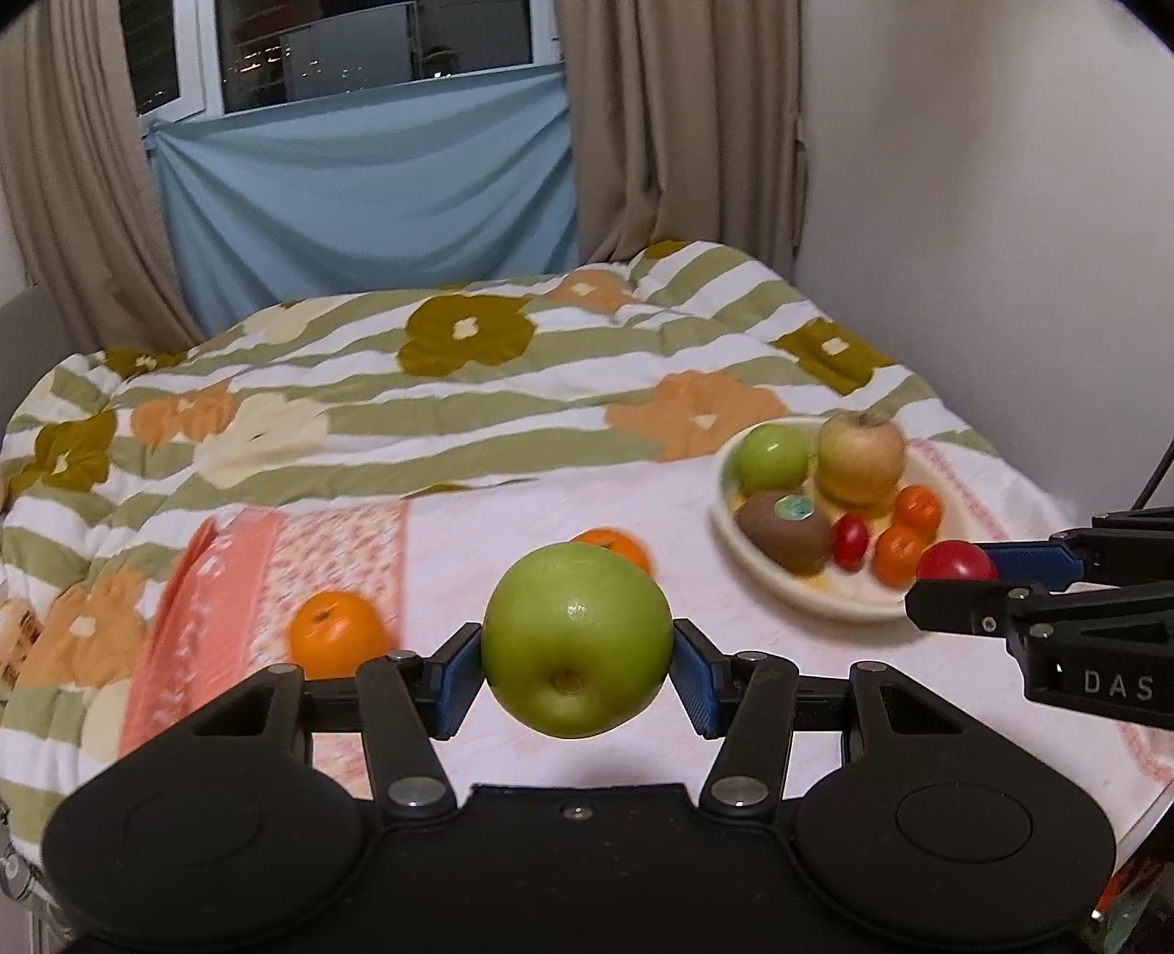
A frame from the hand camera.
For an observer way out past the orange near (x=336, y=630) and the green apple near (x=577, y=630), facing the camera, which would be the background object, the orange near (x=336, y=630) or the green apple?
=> The green apple.
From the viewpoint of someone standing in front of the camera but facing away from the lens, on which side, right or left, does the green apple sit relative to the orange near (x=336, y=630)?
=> Right.
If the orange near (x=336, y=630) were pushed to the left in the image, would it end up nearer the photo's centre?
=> No.
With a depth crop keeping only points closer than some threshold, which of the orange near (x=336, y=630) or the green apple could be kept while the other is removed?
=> The green apple.
